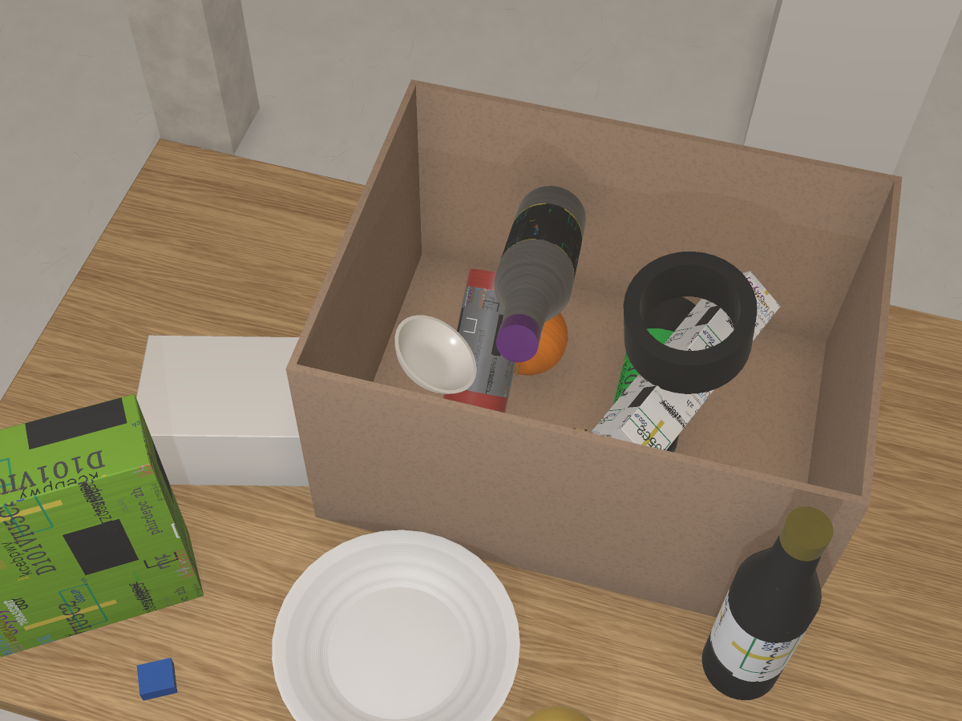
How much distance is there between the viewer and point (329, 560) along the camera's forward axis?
3.255 feet

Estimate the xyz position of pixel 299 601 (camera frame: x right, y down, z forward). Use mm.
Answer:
(-142, 189, 974)

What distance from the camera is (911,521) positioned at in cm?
104.5

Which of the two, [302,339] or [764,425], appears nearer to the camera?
[302,339]

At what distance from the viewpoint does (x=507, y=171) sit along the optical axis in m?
1.073

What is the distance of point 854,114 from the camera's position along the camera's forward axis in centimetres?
215.5

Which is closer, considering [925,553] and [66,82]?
[925,553]

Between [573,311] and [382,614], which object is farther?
[573,311]

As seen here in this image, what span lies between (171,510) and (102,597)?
10.3 cm

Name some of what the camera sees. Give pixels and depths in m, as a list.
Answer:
- block (156, 678): 0.944 m

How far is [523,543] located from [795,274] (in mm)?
342

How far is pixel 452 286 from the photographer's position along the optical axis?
117.6 centimetres

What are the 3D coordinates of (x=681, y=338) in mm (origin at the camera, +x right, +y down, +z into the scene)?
(164, -18, 1012)

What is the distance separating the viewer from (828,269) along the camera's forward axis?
106.7 centimetres

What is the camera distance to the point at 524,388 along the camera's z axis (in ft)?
3.646

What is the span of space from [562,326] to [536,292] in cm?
17.3

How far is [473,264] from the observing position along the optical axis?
3.905 feet

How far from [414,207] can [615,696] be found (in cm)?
46.0
